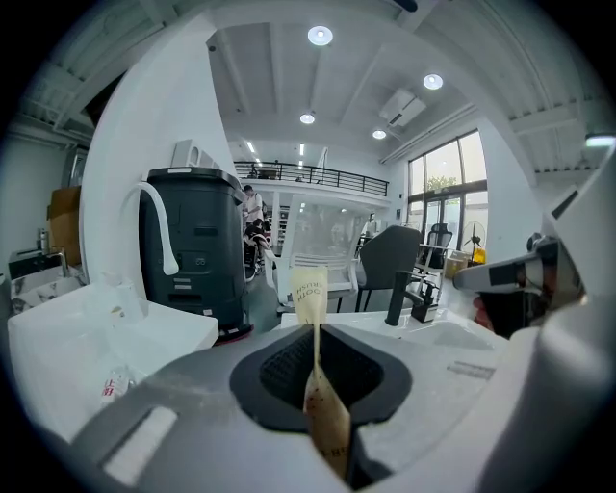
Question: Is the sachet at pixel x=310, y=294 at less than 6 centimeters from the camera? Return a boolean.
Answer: false

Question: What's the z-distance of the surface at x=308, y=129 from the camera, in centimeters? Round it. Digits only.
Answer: 455

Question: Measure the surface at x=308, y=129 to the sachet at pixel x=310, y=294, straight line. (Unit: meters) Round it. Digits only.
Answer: 6.38

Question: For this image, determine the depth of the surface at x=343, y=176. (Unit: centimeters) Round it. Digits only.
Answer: 536

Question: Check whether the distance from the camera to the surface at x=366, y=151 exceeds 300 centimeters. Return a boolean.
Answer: true

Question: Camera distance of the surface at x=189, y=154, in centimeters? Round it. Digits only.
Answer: 138

